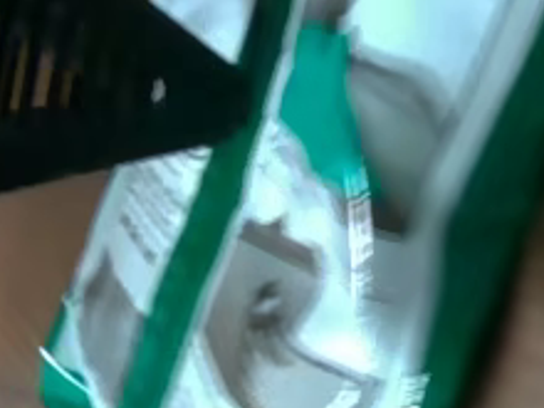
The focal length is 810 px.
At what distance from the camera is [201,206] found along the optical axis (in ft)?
0.57

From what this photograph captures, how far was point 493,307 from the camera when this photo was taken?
0.13m

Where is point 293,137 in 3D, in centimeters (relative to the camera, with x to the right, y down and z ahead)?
(0.4, -1.2, 15.0)

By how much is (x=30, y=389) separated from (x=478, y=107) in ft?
0.75

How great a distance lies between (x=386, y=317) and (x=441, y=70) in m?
0.04

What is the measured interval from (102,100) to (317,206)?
41mm

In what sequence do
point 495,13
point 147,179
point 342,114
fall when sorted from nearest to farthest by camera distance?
point 495,13 < point 342,114 < point 147,179

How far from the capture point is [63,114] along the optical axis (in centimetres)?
13.6

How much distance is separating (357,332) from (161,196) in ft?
0.22

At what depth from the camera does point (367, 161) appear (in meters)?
0.14

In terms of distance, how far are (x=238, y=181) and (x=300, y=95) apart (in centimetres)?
2.4

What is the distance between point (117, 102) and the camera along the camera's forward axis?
5.59 inches

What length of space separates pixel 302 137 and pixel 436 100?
0.101ft

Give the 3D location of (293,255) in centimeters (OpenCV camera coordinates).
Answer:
(0.4, 1.0, 15.1)

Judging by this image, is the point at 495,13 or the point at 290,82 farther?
the point at 290,82

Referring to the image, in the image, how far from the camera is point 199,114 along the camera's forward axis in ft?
0.50

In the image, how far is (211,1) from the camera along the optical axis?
175mm

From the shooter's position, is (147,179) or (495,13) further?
(147,179)

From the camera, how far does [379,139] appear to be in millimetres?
134

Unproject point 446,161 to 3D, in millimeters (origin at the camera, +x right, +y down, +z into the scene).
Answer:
(28, -7, 125)

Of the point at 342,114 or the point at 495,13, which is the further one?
the point at 342,114

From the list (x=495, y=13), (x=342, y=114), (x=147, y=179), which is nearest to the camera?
(x=495, y=13)

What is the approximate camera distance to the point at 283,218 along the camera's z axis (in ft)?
0.50
